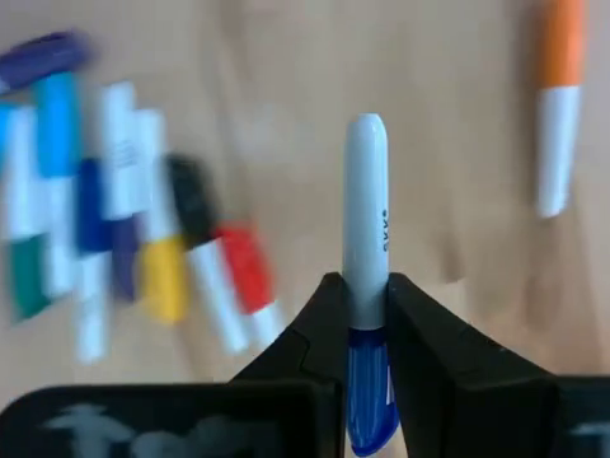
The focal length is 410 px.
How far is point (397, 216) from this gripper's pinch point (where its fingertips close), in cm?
7.4

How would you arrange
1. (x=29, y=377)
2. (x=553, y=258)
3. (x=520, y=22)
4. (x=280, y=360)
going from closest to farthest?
(x=280, y=360) → (x=520, y=22) → (x=553, y=258) → (x=29, y=377)

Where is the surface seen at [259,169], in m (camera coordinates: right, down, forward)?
(-0.018, -0.024, 0.173)

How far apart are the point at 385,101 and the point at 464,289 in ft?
0.291

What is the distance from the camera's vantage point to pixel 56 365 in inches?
7.86

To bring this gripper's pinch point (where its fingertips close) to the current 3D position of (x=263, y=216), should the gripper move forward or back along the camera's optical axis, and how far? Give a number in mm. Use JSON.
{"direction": "forward", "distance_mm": 69}

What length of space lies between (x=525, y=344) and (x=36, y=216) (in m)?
0.218

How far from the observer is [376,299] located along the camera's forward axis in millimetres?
95

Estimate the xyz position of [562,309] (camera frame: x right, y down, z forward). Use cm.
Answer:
(11.7, 3.7, 18.1)

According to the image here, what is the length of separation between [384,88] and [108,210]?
0.120 metres

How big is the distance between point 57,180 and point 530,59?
19.1 cm

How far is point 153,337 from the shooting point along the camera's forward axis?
0.636 feet

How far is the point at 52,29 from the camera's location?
6.48 inches

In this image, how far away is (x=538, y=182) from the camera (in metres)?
0.168

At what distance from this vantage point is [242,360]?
194 mm

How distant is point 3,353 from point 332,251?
0.159m

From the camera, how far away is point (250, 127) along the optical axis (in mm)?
169

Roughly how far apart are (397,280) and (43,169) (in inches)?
5.71

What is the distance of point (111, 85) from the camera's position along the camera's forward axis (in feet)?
0.550

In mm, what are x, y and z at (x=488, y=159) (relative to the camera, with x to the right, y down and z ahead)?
(76, -29, 167)

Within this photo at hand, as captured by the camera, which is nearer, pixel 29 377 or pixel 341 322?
pixel 341 322

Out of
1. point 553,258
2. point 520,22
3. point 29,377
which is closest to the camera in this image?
point 520,22

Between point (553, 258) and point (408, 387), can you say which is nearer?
point (408, 387)

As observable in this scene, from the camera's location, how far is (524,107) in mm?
161

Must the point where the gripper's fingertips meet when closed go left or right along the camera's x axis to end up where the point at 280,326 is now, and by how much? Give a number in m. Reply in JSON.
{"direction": "left", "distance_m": 0.028}

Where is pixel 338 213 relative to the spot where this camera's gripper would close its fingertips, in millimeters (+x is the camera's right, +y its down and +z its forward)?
(-3, -25, 67)

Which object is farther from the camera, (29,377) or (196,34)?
(29,377)
